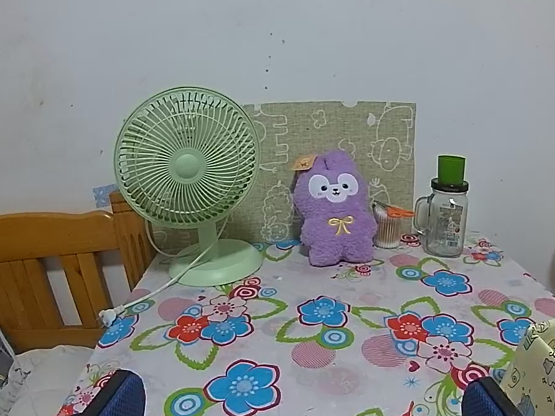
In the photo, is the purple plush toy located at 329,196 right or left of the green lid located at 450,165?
left
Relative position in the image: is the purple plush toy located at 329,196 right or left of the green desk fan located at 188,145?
right
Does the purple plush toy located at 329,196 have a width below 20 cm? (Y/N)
Y.
